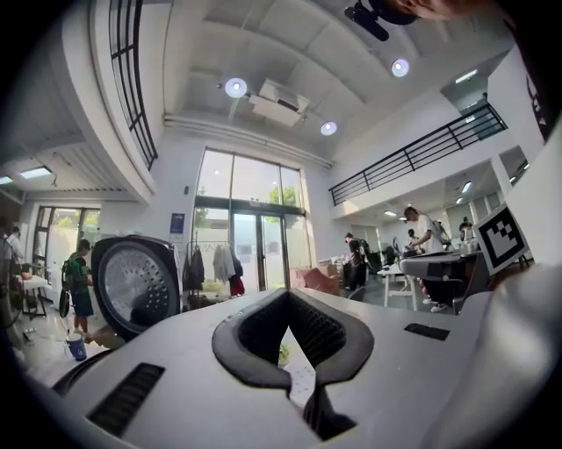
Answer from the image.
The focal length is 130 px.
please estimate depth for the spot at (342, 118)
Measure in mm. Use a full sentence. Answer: From the lens, the spot at (342, 118) is about 4091 mm away.
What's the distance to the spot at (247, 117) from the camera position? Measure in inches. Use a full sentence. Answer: From where the picture was taken, the spot at (247, 117) is about 151.0 in away.
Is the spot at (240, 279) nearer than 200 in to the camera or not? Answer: yes
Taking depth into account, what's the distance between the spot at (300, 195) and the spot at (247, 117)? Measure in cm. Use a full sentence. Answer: The estimated distance from the spot at (247, 117) to the spot at (300, 195) is 341.7 cm.
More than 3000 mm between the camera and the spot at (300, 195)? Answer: yes
